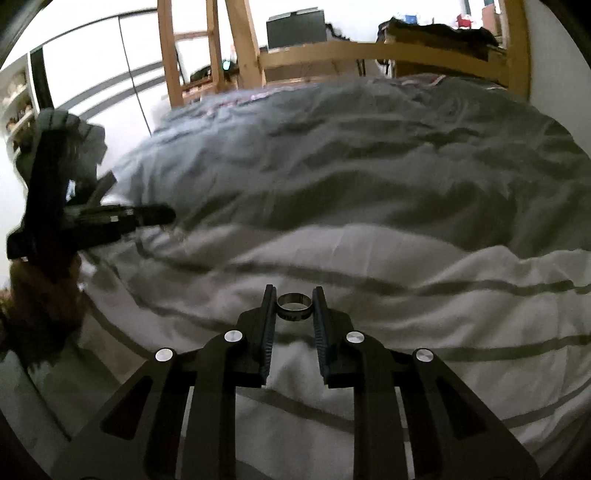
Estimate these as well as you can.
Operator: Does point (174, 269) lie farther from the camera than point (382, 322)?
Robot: Yes
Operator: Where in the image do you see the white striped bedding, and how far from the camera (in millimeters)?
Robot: (406, 281), 140 millimetres
